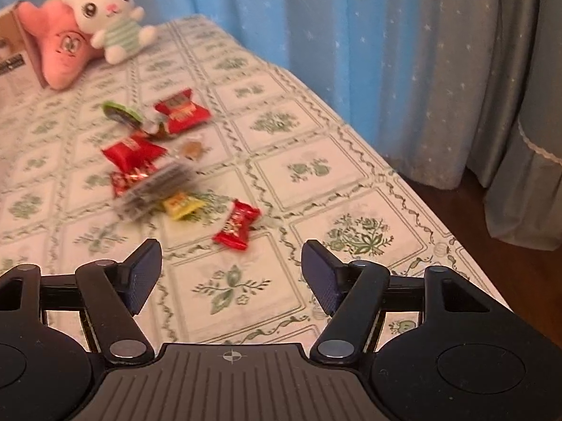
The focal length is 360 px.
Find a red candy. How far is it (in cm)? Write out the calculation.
Pixel: (233, 235)
Edges: (228, 246), (246, 203)
Size in pixels = sqrt((246 - 228)**2 + (246 - 203)**2) = 47 px
Actual size ~ 3.7 cm
Distance from the camera = focal length * actual size / size in pixels = 360 * 3.7 / 47 = 28.3 cm
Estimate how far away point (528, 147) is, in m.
0.804
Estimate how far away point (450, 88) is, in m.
0.955
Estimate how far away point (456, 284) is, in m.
0.072
